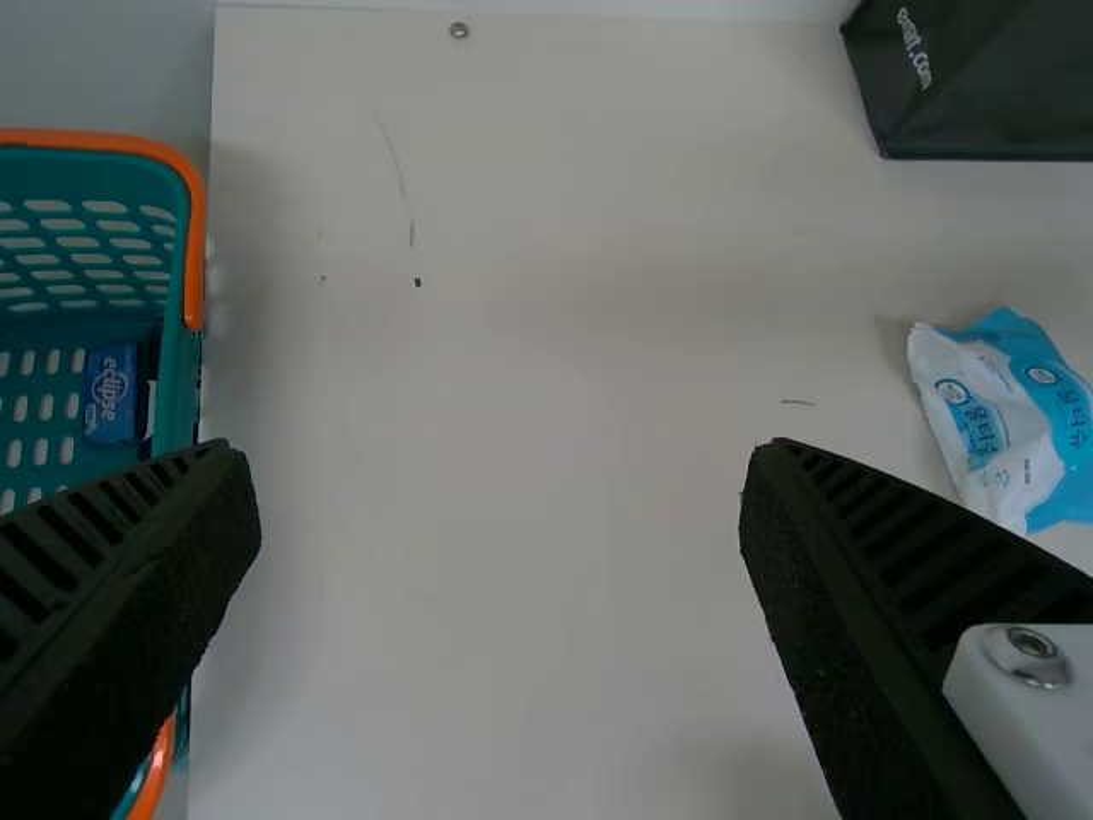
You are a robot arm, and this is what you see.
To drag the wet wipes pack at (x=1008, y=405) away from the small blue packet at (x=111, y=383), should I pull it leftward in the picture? no
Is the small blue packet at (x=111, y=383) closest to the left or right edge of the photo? left
